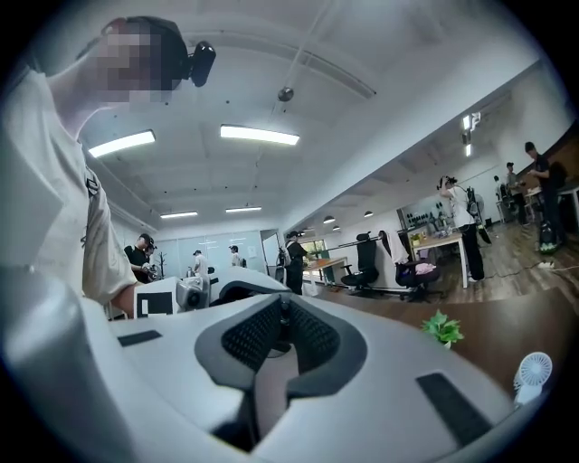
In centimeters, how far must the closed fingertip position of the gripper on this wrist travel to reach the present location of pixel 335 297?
85.5

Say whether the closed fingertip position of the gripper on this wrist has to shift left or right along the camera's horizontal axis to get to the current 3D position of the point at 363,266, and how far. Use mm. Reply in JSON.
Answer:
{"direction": "right", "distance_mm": 1374}

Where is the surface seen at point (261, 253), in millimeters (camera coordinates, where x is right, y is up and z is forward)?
(-1024, -998, 5192)

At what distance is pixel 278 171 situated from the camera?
4.181m

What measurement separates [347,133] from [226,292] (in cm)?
328.0

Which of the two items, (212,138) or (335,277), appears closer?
(212,138)

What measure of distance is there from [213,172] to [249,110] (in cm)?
213.7

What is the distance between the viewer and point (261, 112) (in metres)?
2.094

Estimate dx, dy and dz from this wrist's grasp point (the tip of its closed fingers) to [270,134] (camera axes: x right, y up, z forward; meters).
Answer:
(-0.237, 1.448, 1.688)

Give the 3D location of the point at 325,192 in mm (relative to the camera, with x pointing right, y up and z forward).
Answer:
(954, 905, 3319)

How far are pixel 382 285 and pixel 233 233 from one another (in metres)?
4.917

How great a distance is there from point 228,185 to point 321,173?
3.049 metres

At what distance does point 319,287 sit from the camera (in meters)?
3.569

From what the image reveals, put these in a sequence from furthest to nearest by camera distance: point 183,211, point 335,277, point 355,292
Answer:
point 183,211, point 335,277, point 355,292

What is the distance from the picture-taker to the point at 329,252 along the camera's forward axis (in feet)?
10.928

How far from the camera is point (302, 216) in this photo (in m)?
4.443

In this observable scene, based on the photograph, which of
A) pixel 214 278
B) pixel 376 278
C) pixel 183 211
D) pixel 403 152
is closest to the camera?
pixel 214 278

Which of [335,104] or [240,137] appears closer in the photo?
[240,137]

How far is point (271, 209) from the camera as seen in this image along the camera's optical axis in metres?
5.939

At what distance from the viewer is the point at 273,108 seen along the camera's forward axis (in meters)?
2.056

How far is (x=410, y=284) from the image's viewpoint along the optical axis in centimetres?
130.9

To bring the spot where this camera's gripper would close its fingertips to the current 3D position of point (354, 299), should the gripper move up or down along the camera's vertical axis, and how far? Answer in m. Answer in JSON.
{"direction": "down", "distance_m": 0.352}

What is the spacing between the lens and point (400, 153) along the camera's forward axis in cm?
158.0

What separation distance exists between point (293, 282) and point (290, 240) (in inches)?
32.08

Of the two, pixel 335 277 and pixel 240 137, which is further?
pixel 335 277

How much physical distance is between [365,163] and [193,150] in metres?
3.698

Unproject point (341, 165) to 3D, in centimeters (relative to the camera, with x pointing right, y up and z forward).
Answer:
(117.8, 135.3, 271.5)
